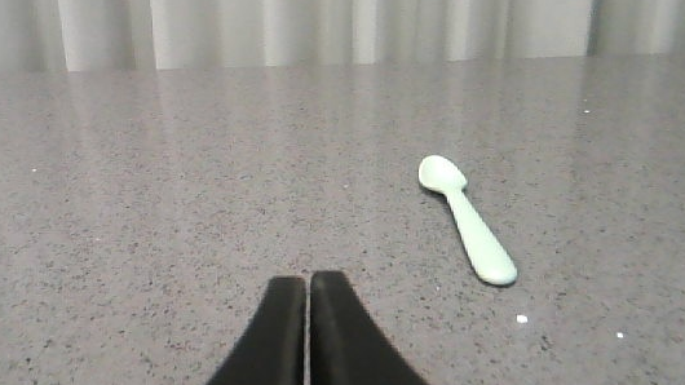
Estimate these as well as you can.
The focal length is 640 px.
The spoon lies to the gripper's right.
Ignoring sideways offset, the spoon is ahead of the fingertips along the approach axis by 31.3 centimetres.
